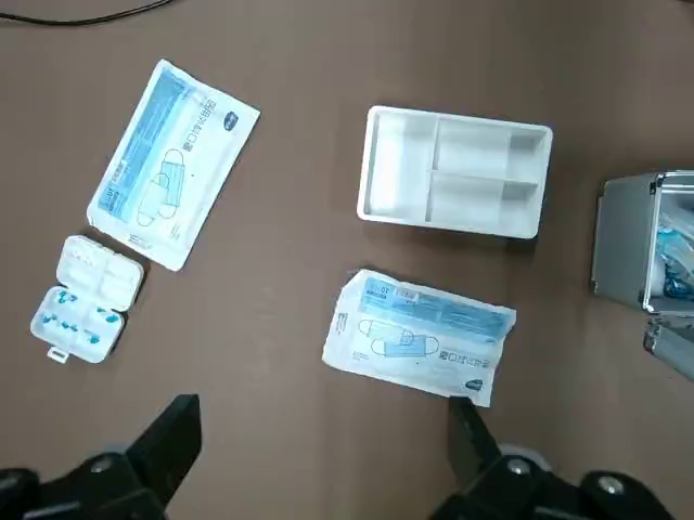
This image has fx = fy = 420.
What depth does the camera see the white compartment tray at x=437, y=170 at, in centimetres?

55.9 cm.

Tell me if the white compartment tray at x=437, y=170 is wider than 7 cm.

Yes

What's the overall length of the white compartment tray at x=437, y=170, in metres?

Around 0.237 m long.

